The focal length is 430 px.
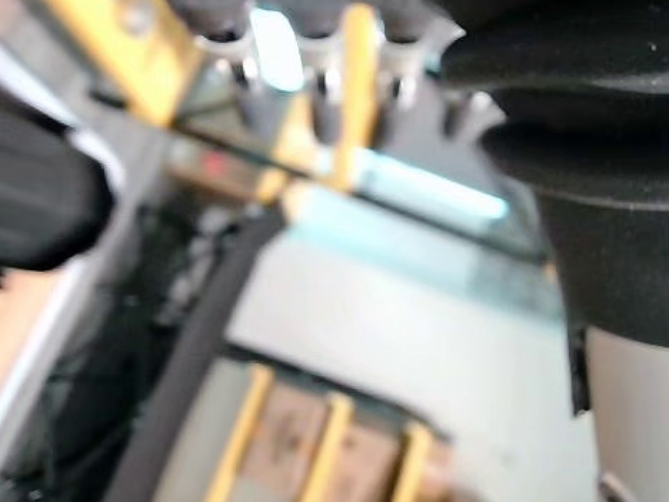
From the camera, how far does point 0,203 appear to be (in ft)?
1.144

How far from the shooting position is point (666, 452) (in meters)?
0.083

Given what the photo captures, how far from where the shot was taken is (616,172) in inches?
2.11

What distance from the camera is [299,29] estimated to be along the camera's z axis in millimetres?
119

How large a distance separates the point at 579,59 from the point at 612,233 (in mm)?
30

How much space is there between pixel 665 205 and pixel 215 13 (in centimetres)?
11.4

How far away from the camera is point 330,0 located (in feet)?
0.328

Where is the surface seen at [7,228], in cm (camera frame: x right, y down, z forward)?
(-27.2, -1.9, 36.9)

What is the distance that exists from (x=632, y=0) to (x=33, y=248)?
479 mm

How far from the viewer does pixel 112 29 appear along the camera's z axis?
856 millimetres

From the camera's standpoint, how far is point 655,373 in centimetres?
7.6

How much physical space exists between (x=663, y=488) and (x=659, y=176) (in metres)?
0.076

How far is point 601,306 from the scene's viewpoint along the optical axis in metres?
0.077

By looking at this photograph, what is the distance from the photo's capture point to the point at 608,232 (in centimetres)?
6.7

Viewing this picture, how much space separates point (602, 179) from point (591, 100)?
10 millimetres

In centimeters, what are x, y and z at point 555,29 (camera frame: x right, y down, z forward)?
(2.6, -2.6, 4.9)

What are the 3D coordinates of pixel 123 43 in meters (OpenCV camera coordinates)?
(-0.438, -0.433, 0.898)
